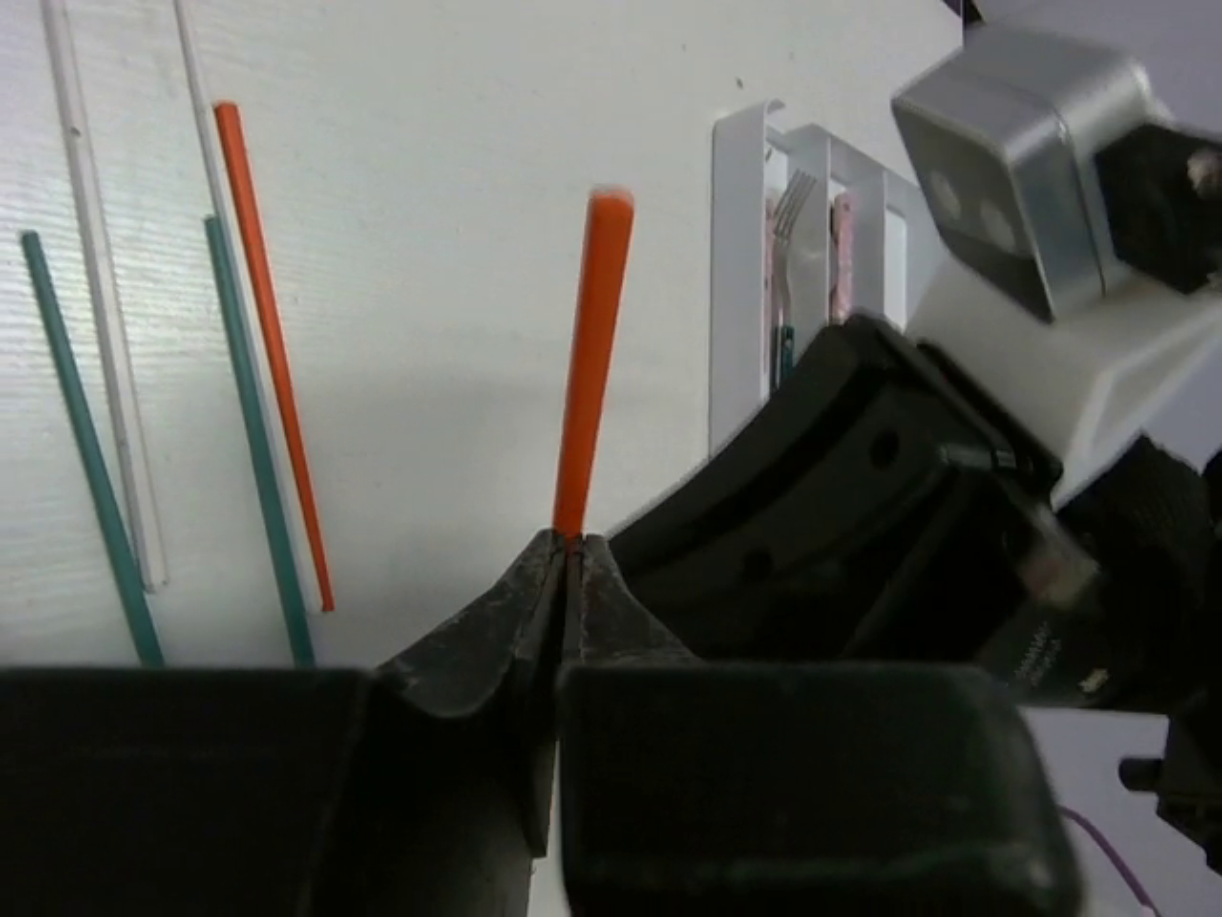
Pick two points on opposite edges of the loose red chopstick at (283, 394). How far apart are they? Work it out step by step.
True size ~ 18.7 cm
Opposite edges: (225, 101), (327, 610)
Apparent size = sqrt((327 - 225)**2 + (610 - 101)**2) = 519 px
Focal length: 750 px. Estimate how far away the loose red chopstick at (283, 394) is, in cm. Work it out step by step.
Depth = focal length * true size / apparent size = 750 * 18.7 / 519 = 27.0 cm
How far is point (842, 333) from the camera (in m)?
0.16
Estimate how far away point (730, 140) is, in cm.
44.8
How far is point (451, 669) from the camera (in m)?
0.08
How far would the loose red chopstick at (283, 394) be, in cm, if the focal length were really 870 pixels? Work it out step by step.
Depth = focal length * true size / apparent size = 870 * 18.7 / 519 = 31.3 cm
